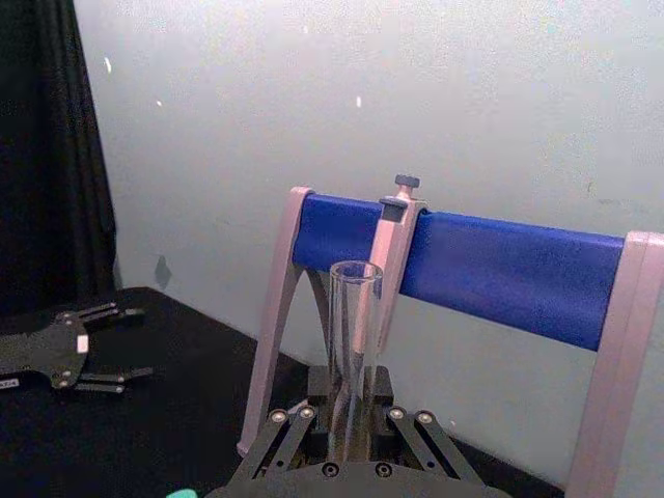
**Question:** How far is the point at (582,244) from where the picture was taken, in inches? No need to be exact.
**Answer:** 10 inches

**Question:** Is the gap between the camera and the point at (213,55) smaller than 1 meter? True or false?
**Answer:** true

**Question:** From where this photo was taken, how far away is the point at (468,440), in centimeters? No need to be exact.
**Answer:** 45 centimeters

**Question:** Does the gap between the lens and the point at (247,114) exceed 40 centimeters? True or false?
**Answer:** true

